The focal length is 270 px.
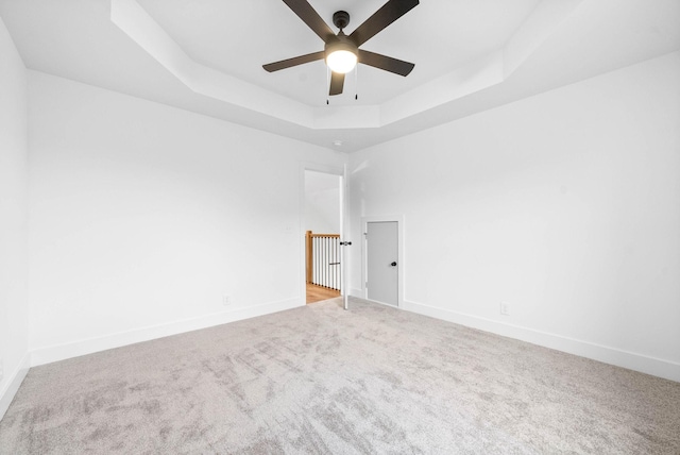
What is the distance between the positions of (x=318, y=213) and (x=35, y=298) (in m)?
5.68

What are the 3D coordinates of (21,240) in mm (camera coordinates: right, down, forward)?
(-2412, 101, 2084)

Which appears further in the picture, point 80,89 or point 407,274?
point 407,274

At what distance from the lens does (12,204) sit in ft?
6.23

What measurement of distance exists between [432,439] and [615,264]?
2.12m

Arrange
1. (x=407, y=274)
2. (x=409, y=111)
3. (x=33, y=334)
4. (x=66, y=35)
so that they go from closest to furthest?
(x=66, y=35)
(x=33, y=334)
(x=409, y=111)
(x=407, y=274)

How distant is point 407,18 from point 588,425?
2873mm

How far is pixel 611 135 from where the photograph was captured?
2283mm

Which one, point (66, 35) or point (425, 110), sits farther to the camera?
point (425, 110)

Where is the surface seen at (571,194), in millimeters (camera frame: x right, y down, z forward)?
(2085, -302, 2480)

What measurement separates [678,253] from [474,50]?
222 centimetres

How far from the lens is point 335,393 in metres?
1.88

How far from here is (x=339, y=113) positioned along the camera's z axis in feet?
11.6

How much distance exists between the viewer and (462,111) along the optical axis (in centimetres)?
304

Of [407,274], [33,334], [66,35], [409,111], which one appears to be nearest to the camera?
[66,35]

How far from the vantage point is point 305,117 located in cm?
346

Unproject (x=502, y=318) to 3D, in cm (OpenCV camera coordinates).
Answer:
(172, 96, 292)

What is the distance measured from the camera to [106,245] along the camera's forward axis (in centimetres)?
257

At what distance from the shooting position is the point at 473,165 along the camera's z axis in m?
3.16

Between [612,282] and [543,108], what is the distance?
1653 mm

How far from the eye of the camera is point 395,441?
4.78ft

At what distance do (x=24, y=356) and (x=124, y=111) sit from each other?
2.22m

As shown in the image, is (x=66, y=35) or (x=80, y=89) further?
(x=80, y=89)
